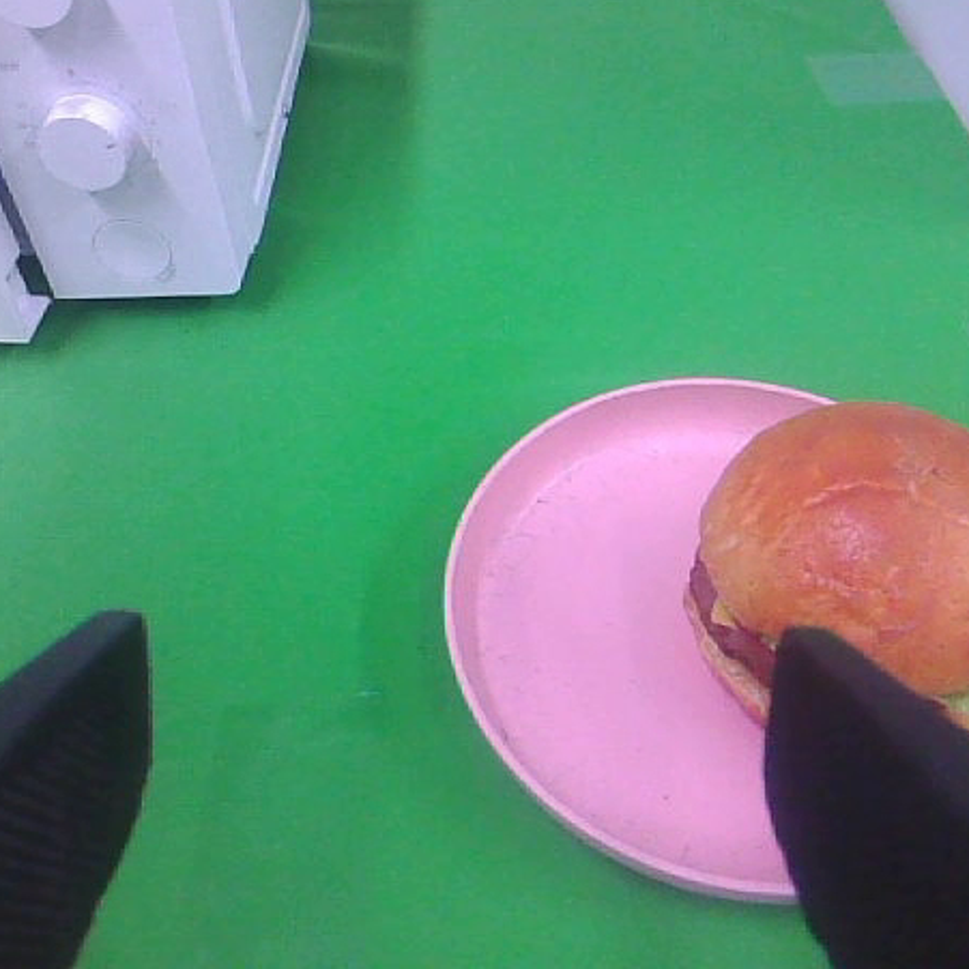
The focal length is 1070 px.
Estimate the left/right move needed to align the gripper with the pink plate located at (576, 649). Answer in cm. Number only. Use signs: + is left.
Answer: -4.3
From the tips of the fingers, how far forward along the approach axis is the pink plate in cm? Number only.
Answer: 22.8
